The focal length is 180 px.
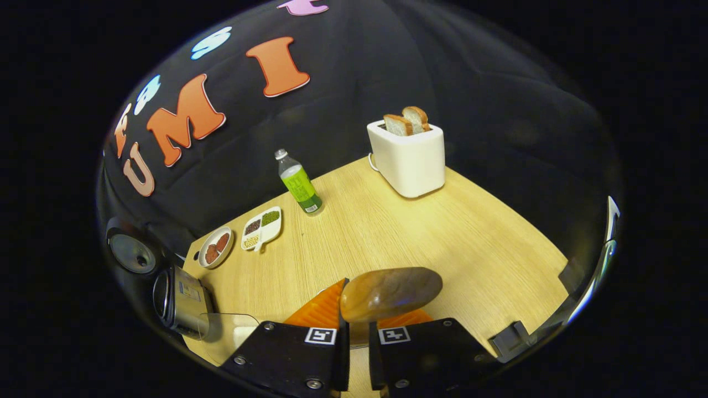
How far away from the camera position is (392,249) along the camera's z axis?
320 mm

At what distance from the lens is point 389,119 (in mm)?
365

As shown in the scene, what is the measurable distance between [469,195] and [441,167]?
107 mm

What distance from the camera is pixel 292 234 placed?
0.443m

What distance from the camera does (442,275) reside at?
0.795 feet

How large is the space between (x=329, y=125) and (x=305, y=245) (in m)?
0.469

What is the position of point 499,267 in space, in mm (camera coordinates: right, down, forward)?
(243, 126, 204)

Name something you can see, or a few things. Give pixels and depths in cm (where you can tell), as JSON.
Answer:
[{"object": "wooden table", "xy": [420, 231], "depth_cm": 33.0}, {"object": "brown wooden spoon", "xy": [390, 292]}]

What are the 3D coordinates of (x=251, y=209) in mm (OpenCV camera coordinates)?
(-427, 35, 634)

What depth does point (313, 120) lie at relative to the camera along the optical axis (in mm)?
551

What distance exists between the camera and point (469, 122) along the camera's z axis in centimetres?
49.4

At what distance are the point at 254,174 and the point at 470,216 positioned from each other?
71.2 cm

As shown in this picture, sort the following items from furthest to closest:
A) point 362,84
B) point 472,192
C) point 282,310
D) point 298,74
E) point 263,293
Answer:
point 362,84, point 298,74, point 472,192, point 263,293, point 282,310

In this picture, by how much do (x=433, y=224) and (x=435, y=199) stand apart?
84 mm

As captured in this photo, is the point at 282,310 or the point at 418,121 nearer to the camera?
the point at 282,310

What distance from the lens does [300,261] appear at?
0.360 metres

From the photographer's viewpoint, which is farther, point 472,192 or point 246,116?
point 246,116

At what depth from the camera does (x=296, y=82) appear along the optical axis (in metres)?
0.440
